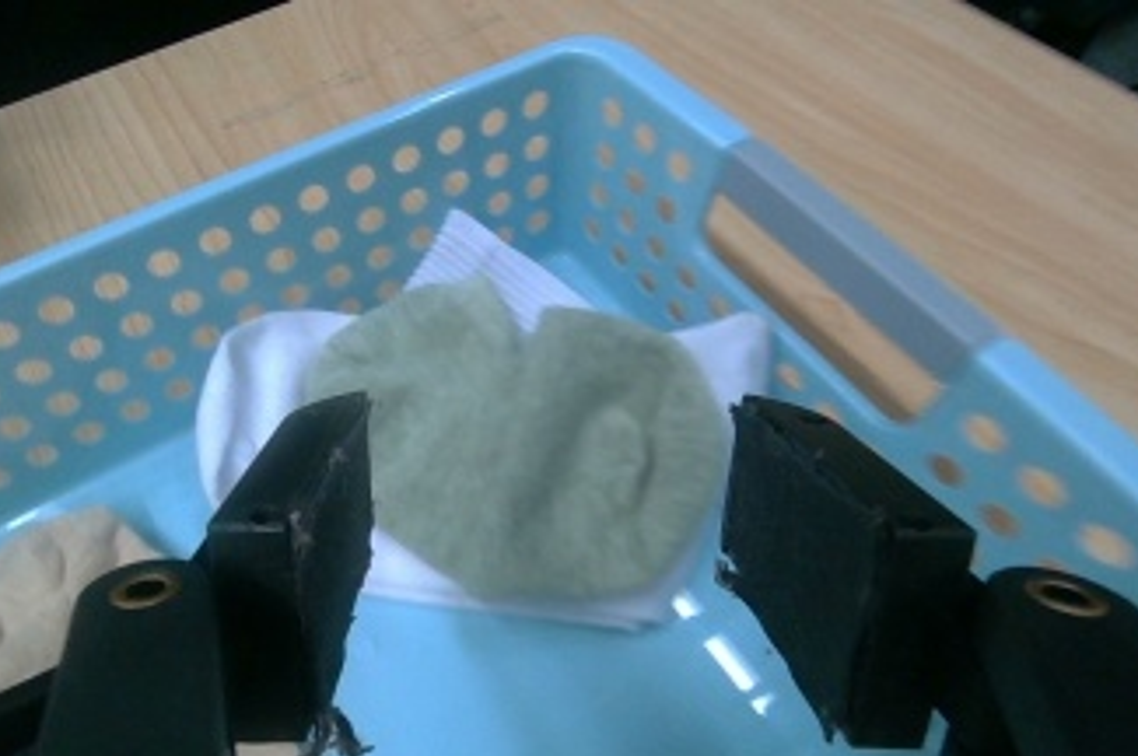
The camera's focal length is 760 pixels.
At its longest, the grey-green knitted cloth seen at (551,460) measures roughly 11.9 centimetres.
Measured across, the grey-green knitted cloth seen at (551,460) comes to 7.8 centimetres.
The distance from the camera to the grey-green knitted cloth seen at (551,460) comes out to 20.6 centimetres.
